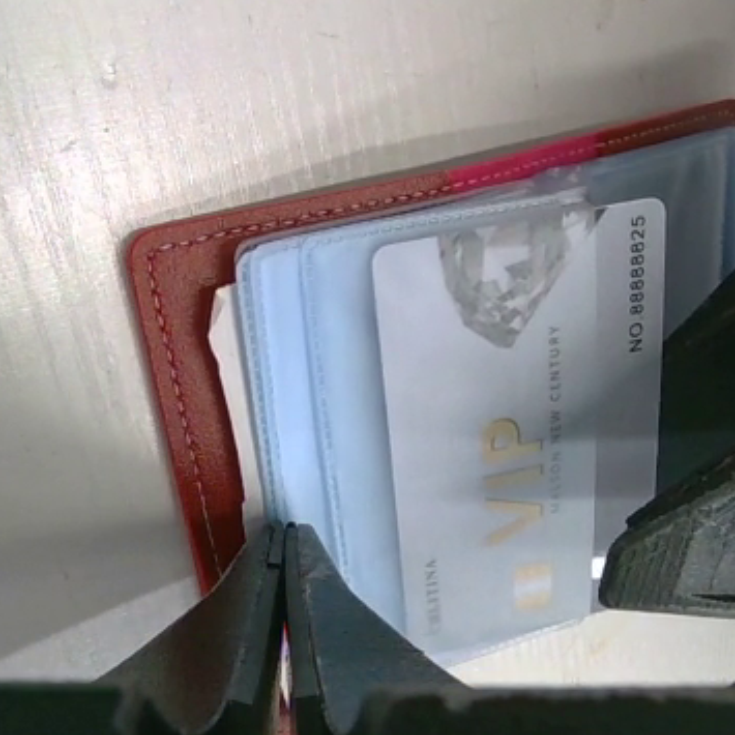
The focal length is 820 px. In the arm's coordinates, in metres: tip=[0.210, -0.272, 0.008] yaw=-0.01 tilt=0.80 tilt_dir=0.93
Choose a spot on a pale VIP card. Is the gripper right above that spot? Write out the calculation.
Pale VIP card: at (512, 437)
Spot straight below the gripper: (272, 536)
Offset right in the picture ≈ 0.047 m
Offset up in the picture ≈ 0.016 m
Picture right, in the arm's axes = (cos(yaw), sin(yaw)) = (cos(-0.01), sin(-0.01)) = (1.000, -0.010)
Picture up, in the arm's axes = (-sin(yaw), cos(yaw)) = (0.010, 1.000)
Move = offset right · picture right + offset up · picture up = 0.047 · (1.000, -0.010) + 0.016 · (0.010, 1.000) = (0.047, 0.016) m
New position = tip + move = (0.210, -0.272) + (0.047, 0.016) = (0.257, -0.256) m
Distance to move = √(0.047² + 0.016²) = 0.050 m
Lined up (within 0.02 m)? 0.050 ≥ 0.02, so no
